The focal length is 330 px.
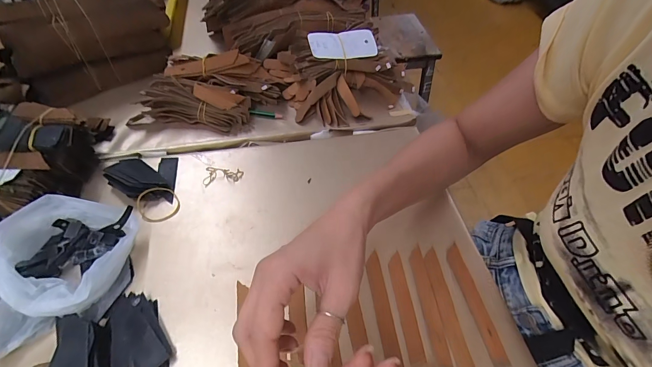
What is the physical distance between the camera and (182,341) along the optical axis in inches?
12.49

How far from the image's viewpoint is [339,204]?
0.28 meters

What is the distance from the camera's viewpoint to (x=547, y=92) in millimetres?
263

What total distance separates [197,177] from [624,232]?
0.43m

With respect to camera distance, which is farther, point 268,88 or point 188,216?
point 268,88

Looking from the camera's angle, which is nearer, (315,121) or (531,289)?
(531,289)

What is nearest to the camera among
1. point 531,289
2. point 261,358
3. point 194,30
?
point 261,358

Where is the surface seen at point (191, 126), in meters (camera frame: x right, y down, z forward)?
(-0.198, -0.084, 0.484)

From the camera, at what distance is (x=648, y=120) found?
19.8 centimetres

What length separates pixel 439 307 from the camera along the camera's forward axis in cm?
34.6

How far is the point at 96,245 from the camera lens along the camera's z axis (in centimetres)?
35.2

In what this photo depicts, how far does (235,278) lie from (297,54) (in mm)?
344

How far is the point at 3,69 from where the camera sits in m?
0.47

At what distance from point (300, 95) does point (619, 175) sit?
402 millimetres

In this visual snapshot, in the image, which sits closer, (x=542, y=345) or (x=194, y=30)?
(x=542, y=345)

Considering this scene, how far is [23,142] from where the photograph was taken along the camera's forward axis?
0.37 m

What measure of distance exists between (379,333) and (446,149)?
0.20m

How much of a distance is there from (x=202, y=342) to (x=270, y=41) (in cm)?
45.6

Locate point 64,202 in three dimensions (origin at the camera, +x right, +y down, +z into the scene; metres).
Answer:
(-0.268, 0.019, 0.339)

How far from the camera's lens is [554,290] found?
348 mm

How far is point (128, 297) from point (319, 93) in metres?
0.35

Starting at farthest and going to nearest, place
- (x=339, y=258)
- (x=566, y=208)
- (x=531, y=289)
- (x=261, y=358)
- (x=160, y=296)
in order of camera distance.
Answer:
(x=531, y=289)
(x=160, y=296)
(x=566, y=208)
(x=339, y=258)
(x=261, y=358)

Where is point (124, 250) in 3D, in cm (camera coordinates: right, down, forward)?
(-20.9, 7.0, 34.2)
